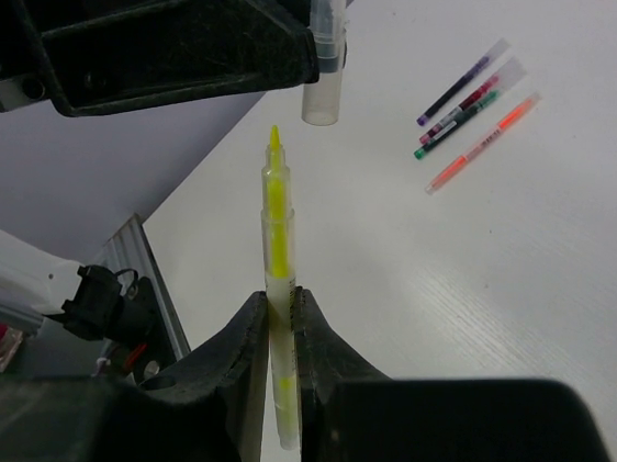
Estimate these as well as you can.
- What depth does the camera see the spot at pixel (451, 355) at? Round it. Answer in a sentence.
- It's about 38 cm away.
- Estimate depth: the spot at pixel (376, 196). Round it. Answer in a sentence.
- It's about 52 cm away.
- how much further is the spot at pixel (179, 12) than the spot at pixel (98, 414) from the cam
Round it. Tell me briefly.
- by 8 cm
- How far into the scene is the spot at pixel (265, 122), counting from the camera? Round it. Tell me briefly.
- Looks like 75 cm.
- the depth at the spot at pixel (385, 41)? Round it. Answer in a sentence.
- The spot at pixel (385, 41) sits about 67 cm away.
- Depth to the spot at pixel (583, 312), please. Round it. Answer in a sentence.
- The camera is 34 cm from the spot at pixel (583, 312).
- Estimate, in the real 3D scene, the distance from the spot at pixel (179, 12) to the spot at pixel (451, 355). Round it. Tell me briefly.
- About 36 cm apart.
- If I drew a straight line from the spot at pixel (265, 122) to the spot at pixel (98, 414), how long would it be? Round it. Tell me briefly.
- Straight line: 75 cm.
